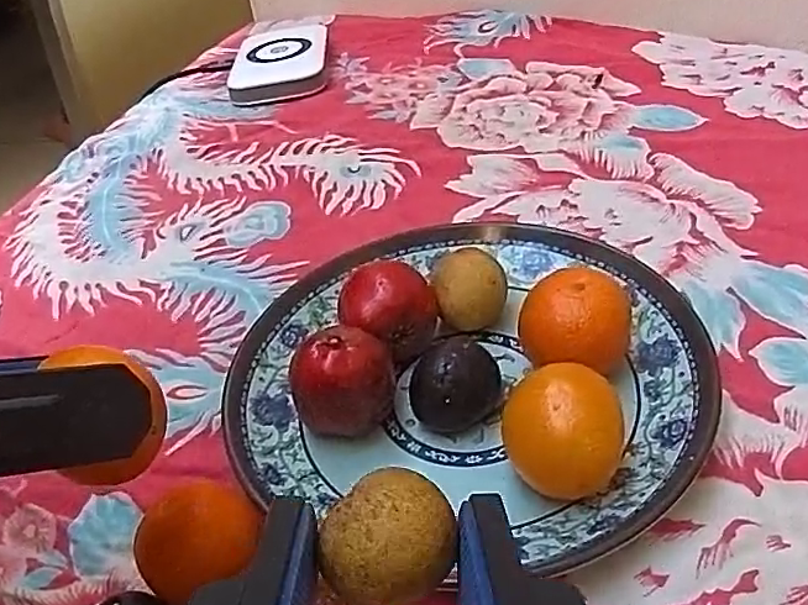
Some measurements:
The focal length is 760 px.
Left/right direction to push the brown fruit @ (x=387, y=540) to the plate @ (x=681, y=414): right.
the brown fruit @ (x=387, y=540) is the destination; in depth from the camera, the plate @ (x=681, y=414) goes closer
